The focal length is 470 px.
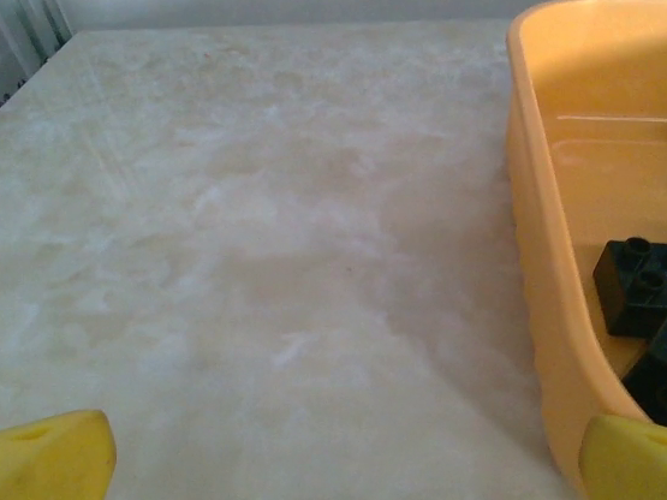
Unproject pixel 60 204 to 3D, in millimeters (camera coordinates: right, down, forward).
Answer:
(-146, -24, 254)

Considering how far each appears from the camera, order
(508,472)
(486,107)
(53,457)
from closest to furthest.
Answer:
(53,457) < (508,472) < (486,107)

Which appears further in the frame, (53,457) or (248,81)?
(248,81)

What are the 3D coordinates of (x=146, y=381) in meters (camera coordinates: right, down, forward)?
(-0.071, 0.050, 0.177)

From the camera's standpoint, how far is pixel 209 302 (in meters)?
0.202

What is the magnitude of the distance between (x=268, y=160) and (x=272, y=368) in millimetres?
132

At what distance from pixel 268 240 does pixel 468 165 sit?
11.4 cm

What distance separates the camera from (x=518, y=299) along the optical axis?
0.626 ft

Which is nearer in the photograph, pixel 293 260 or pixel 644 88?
pixel 293 260

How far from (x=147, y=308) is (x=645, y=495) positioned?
0.183 meters

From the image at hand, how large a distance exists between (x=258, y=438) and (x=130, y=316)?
0.265 feet

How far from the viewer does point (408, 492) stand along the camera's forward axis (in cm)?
14.4

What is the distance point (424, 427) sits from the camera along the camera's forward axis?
0.516 feet

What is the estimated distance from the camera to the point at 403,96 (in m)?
0.306

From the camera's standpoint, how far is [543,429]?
154 millimetres

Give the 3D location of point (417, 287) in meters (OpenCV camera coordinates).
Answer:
(0.035, 0.016, 0.199)

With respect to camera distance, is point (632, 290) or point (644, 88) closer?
point (632, 290)

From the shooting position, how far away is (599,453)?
0.281ft

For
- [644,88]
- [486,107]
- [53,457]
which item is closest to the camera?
[53,457]

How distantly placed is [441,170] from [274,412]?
0.154 m

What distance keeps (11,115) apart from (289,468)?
1.026ft

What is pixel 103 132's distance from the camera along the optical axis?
0.301 metres

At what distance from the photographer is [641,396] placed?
5.67 inches
